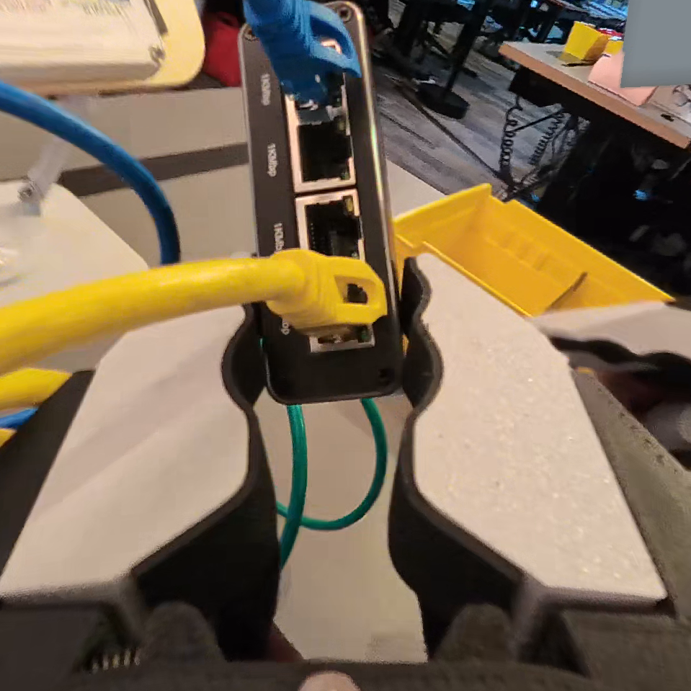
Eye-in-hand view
The z-distance from the camera to pixel (511, 49) is 171.0 cm.
The black switch at pixel (319, 201) has a depth from the camera of 11.5 cm.
The actual distance between the black switch at pixel (319, 201) and pixel (397, 519) is close to 6.4 cm.
Pixel (333, 380) appears at a camera distance of 11.7 cm.
Of pixel (221, 45) and pixel (677, 595), the one with the larger depth is pixel (221, 45).
The nearer to the camera, of pixel (359, 475) and pixel (397, 519), is pixel (397, 519).
The z-distance from the camera to pixel (207, 467) is 7.6 cm.
